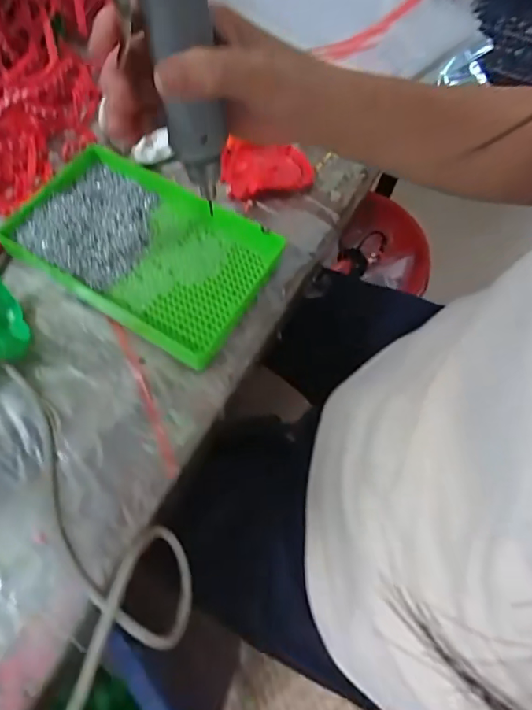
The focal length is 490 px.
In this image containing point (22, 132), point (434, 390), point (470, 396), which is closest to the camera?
point (470, 396)

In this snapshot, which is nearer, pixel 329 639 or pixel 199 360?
pixel 199 360

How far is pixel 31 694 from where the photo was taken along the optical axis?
346 mm

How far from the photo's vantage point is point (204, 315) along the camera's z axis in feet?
1.44

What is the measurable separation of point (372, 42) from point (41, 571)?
0.70m

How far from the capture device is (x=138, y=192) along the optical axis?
0.49 m

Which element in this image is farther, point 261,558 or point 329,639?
point 261,558

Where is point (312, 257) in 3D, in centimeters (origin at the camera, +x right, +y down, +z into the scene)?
(4.4, -10.2, 49.2)

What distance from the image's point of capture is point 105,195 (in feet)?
1.55

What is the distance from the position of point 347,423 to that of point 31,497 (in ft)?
0.86

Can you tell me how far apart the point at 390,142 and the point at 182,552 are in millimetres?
361

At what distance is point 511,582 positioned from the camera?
0.25m

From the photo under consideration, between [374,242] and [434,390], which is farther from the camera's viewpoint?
[374,242]

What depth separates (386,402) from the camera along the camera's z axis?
1.339ft

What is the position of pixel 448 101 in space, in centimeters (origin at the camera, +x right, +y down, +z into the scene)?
(11.7, -16.5, 30.8)

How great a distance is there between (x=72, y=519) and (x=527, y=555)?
29.7 cm

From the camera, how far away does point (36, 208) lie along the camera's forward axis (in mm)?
450

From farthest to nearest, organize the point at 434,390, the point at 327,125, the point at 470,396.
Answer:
the point at 434,390
the point at 470,396
the point at 327,125

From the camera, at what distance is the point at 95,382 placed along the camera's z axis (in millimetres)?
415

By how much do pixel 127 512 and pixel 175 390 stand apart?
9.9 centimetres

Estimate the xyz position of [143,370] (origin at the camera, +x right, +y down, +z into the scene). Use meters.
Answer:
(-0.110, 0.011, 0.430)

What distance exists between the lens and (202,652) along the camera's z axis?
0.77 metres

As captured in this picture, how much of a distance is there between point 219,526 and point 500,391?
1.353 ft
